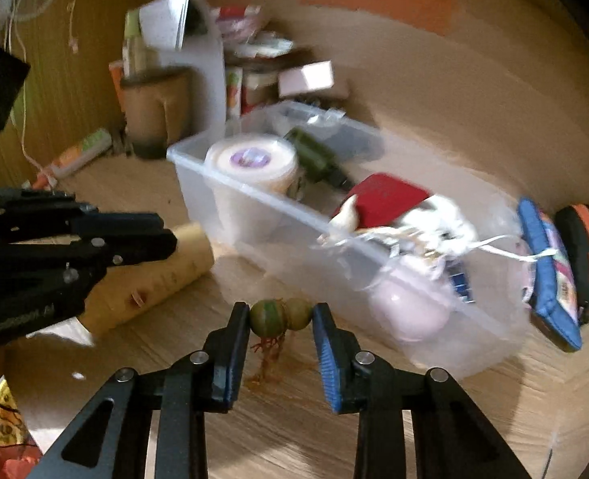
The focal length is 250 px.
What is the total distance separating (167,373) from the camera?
6.2cm

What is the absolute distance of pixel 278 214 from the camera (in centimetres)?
13.4

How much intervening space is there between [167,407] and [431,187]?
0.26m

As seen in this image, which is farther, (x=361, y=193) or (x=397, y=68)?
(x=397, y=68)

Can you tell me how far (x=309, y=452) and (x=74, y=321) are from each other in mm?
188

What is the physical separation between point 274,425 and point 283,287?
0.10 m

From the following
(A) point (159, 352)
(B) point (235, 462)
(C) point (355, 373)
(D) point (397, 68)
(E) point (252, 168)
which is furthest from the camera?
(D) point (397, 68)

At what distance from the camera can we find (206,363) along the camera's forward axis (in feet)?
0.23

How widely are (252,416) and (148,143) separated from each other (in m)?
0.31

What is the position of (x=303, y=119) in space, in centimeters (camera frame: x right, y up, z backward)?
(1.2, 13.2, -25.3)

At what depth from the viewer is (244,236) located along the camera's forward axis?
6.71 inches

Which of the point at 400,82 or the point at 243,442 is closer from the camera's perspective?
the point at 243,442

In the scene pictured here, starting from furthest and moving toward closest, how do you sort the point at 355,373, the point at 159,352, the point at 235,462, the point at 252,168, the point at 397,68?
1. the point at 397,68
2. the point at 252,168
3. the point at 159,352
4. the point at 235,462
5. the point at 355,373

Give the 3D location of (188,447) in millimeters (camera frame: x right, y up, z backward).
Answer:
(-23, -48, -39)

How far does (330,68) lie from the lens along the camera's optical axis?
0.24m

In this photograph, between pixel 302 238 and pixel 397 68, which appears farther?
pixel 397 68

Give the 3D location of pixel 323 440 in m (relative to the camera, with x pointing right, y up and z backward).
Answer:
(0.019, -0.115, -0.110)

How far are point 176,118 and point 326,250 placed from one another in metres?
0.22

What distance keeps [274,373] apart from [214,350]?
7.2cm

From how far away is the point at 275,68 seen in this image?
10.15 inches

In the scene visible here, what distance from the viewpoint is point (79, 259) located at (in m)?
0.07

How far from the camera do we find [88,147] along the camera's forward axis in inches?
10.13

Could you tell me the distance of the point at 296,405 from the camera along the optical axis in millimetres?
124
